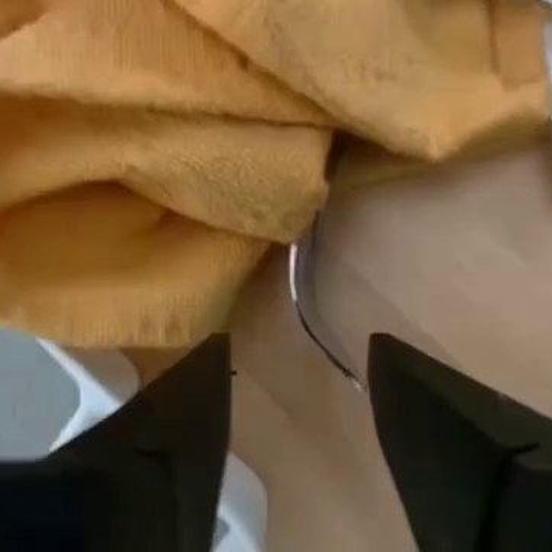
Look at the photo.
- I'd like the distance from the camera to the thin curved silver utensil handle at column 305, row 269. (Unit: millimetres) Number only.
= 164
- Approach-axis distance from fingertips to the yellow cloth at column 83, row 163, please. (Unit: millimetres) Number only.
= 26
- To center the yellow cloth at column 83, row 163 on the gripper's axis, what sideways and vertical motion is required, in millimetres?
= left by 52, up by 39
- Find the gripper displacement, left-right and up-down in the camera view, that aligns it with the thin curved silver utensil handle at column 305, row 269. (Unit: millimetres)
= right by 7, up by 0
